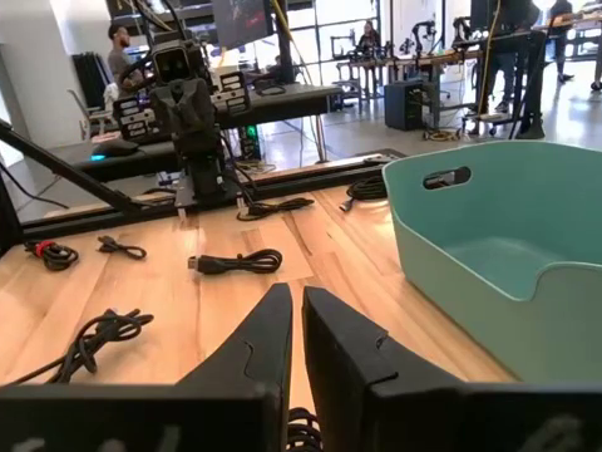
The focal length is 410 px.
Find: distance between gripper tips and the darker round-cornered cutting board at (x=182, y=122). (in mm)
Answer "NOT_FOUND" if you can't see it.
NOT_FOUND
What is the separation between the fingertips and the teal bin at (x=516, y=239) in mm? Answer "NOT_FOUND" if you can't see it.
447 mm
